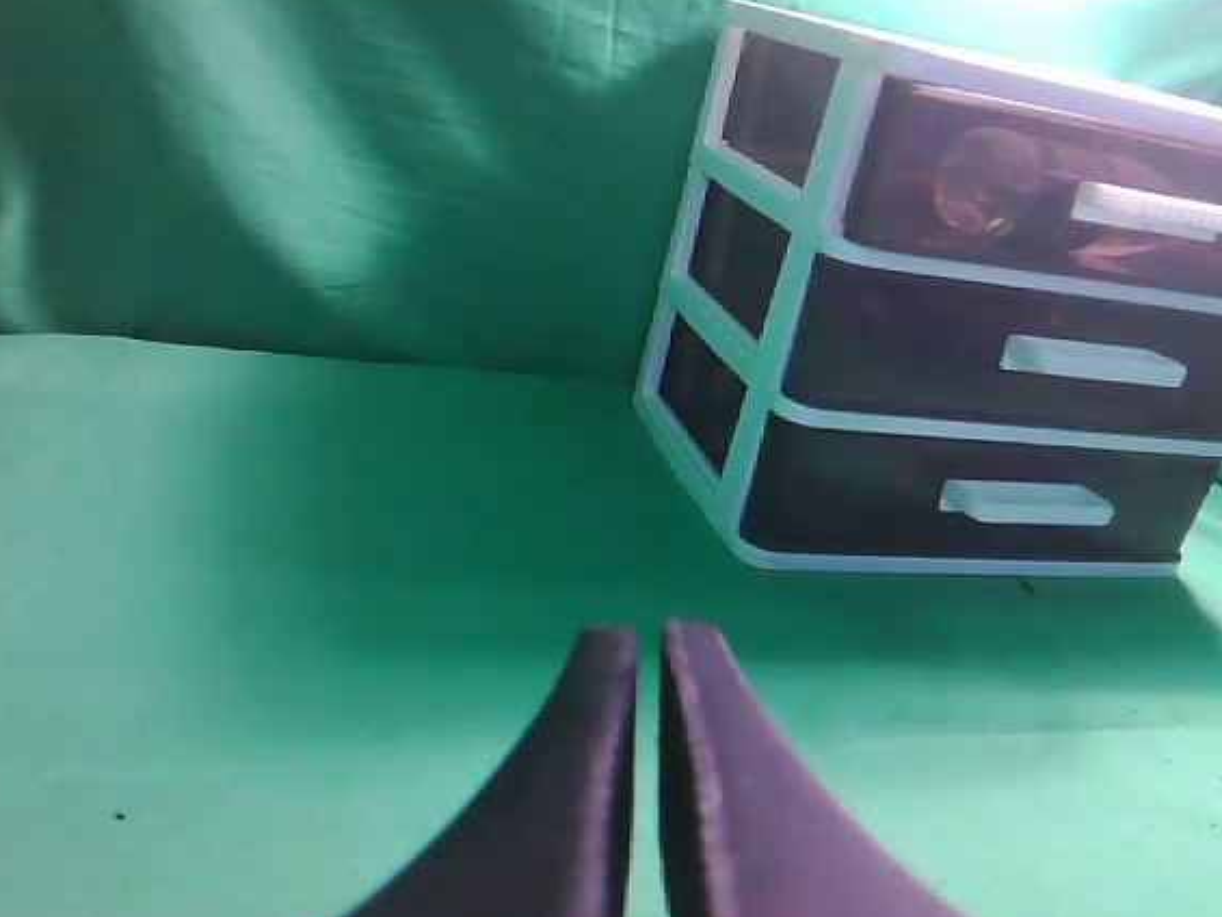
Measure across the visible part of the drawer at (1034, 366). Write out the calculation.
True size ≈ 8.0 cm
Edge pixels: (1026, 422), (1045, 293)
Size in pixels = √((1045 - 1026)² + (422 - 293)²) = 130 px
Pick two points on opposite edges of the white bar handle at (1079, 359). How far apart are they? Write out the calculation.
True size ≈ 10.7 cm
Edge pixels: (1003, 351), (1186, 371)
Size in pixels = √((1186 - 1003)² + (371 - 351)²) = 184 px
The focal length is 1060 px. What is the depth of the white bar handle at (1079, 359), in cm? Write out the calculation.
Distance from the camera = focal length · true size / size in pixels = 1060 · 10.7 / 184 = 61.6 cm
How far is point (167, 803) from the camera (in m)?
0.378
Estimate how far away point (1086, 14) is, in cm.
80.7
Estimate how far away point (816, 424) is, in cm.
59.5
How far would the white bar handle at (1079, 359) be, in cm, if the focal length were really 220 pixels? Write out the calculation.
Distance from the camera = focal length · true size / size in pixels = 220 · 10.7 / 184 = 12.8 cm
